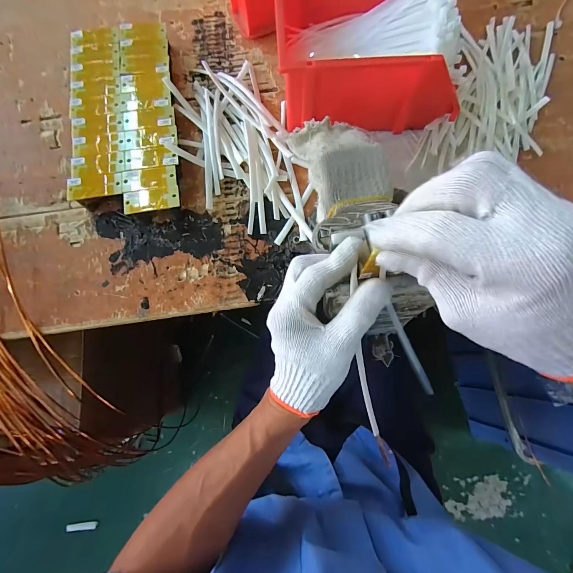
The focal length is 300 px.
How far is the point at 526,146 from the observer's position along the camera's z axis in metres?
0.450

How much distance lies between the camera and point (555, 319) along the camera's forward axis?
145 millimetres

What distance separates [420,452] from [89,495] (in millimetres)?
1443

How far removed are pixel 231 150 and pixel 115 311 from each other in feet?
0.906

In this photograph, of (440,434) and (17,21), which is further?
(440,434)

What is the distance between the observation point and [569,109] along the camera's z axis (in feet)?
1.566

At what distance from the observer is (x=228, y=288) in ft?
1.311

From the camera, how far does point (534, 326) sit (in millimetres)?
152

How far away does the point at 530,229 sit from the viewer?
0.139 meters

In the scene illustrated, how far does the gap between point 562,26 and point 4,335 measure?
100.4cm

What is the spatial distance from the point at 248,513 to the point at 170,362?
0.701m

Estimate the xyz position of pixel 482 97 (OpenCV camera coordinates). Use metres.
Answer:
(0.295, -0.284, 0.450)

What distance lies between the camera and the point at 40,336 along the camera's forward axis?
1.290ft

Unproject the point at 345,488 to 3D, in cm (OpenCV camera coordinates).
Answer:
(8.2, 27.8, 40.4)

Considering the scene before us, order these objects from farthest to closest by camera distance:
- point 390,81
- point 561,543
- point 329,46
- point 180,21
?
point 561,543, point 180,21, point 329,46, point 390,81

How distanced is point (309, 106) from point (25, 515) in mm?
1667

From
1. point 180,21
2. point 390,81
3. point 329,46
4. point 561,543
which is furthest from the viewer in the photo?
point 561,543

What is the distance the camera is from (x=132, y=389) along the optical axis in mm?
807

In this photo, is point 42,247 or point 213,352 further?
point 213,352

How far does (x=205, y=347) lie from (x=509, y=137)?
40.56 inches

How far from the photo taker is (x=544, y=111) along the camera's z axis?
1.565 feet

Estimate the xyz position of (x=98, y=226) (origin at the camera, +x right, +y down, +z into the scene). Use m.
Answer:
(-0.264, -0.084, 0.421)

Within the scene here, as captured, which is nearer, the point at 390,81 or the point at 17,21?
the point at 390,81
